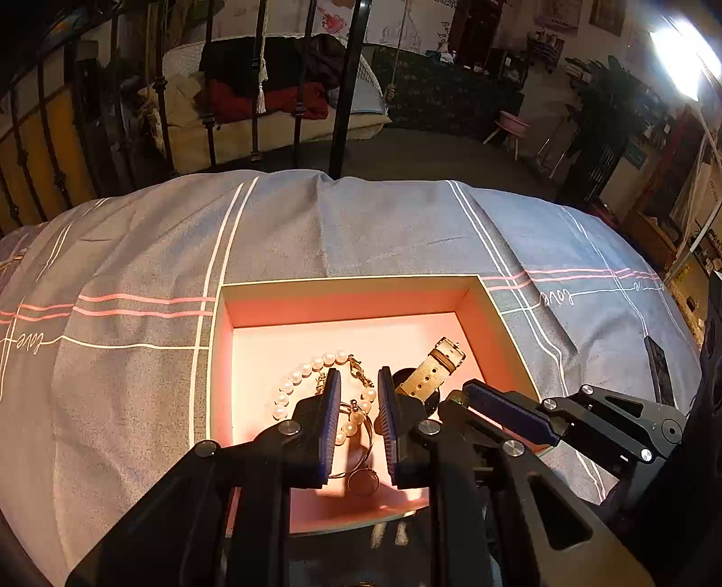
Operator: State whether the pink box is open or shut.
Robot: open
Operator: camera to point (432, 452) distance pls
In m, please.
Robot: Approximately 0.069 meters.
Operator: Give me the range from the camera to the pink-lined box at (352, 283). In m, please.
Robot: Approximately 0.189 meters.
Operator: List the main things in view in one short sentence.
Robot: A pink box holding a pearl bracelet, a strapped watch and other jewelry sits on a blue-grey bedspread, with black railings, a cushioned seat and a plant behind it.
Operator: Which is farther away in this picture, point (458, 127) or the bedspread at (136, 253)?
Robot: Point (458, 127).
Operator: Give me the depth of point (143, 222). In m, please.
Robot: Approximately 0.234 meters.
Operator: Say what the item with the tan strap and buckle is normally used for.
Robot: telling the time
